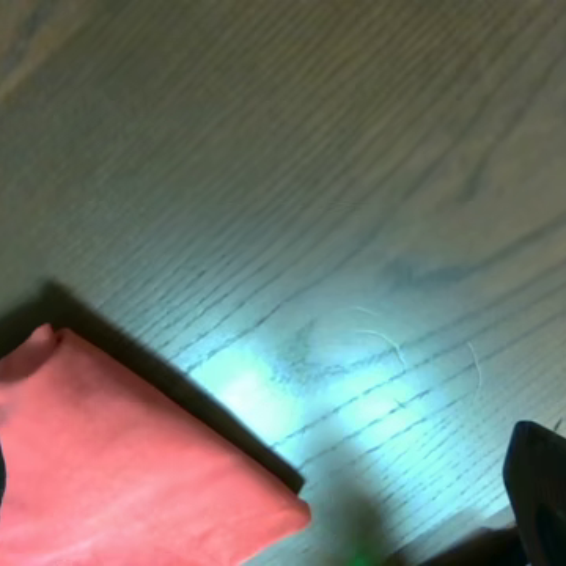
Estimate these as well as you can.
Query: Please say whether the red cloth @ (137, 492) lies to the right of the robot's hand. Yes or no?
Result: no
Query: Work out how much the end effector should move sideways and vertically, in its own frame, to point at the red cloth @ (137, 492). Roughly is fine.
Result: left 2 inches and down 6 inches
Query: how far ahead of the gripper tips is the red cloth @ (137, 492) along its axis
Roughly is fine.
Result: 5 inches
